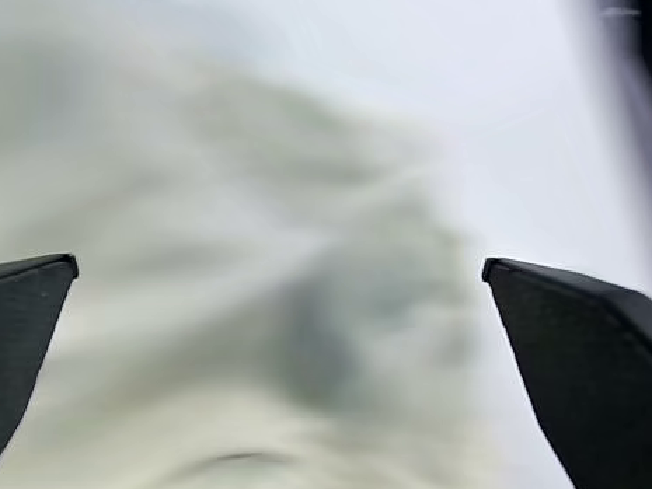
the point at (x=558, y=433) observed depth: 8 centimetres
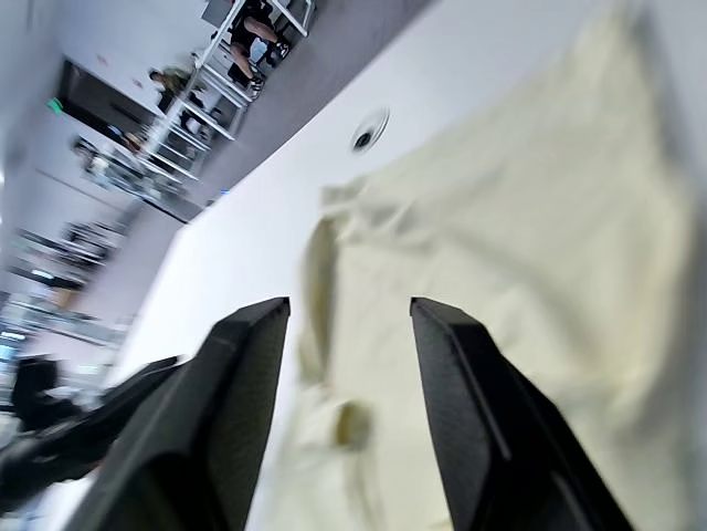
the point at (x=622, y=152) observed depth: 19 centimetres
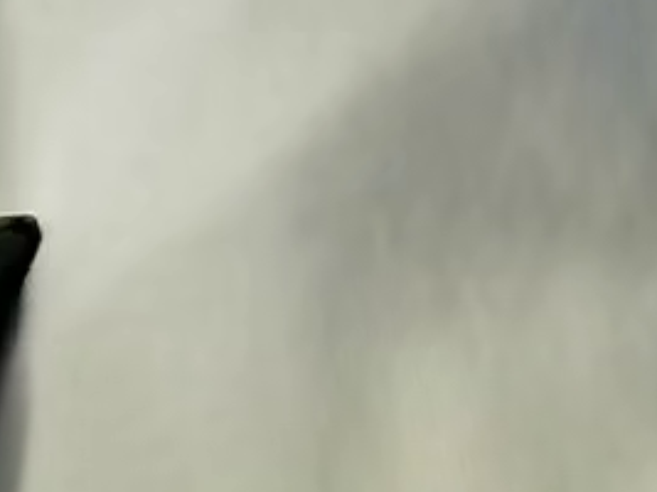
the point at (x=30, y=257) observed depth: 9 centimetres
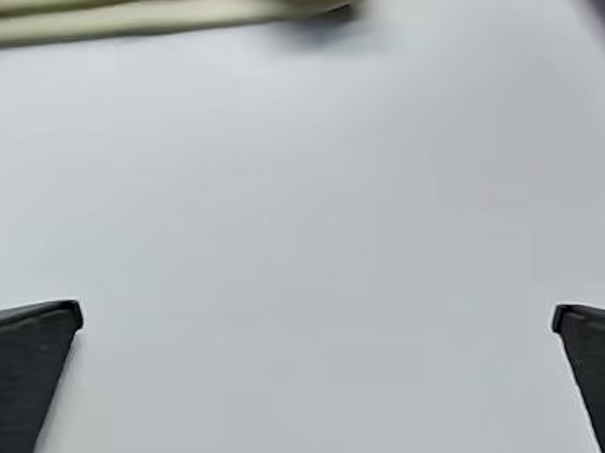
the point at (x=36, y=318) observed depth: 9 centimetres
